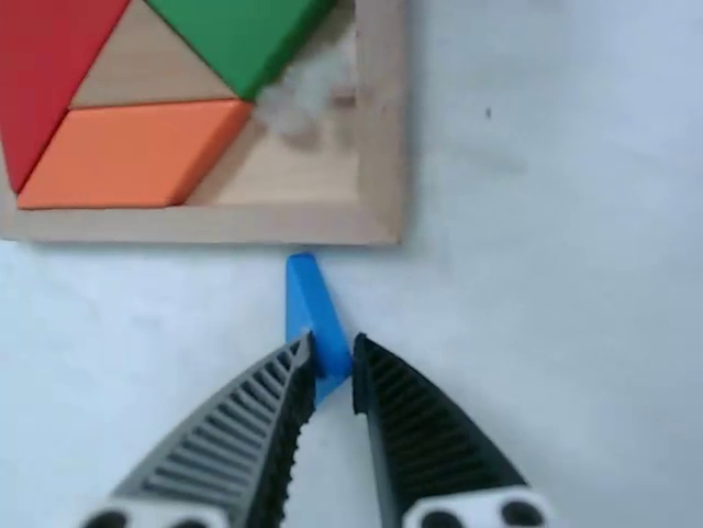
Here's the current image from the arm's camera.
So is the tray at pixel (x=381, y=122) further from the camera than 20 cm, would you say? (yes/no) No.
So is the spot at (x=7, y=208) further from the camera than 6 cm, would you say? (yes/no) Yes.
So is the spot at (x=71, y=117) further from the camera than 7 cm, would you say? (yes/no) Yes.
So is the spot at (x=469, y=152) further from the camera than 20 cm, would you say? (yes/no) No.
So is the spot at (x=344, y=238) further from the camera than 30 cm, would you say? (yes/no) No.
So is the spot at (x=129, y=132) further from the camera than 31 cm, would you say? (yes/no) No.
